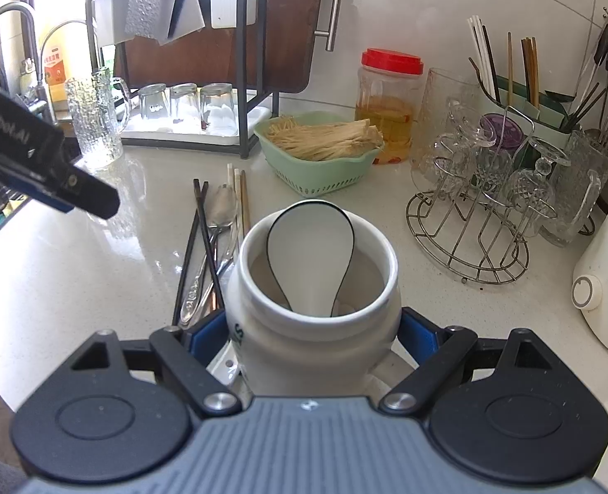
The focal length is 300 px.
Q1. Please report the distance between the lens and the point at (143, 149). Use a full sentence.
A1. From the viewpoint of this photo, the point at (143, 149) is 17.8 inches away.

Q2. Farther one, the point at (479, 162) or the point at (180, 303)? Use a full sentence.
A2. In this photo, of the point at (479, 162) and the point at (180, 303), the more distant one is the point at (479, 162).

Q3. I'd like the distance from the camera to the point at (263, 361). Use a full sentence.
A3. In this image, the depth of the point at (263, 361) is roughly 4.0 inches.

